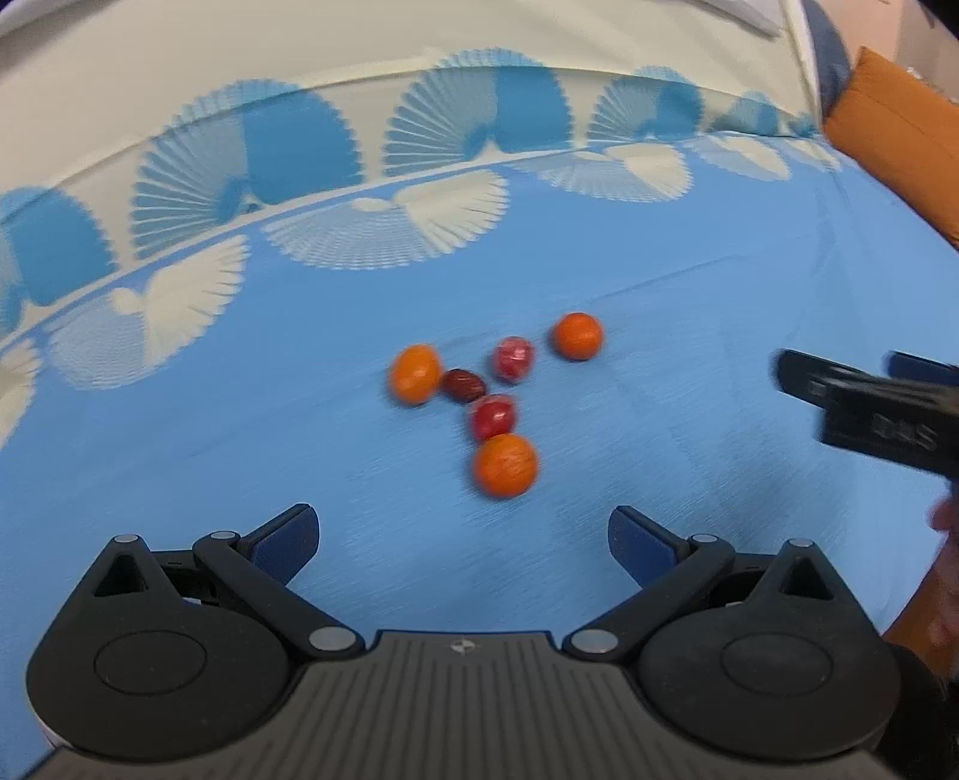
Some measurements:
I'm about to grab the oval orange fruit at [504, 464]. How wide is it?
A: 79 mm
B: 38 mm
B
What's the z-distance of the small red fruit at [494, 413] from the camera?
A: 277 mm
B: 399 mm
A
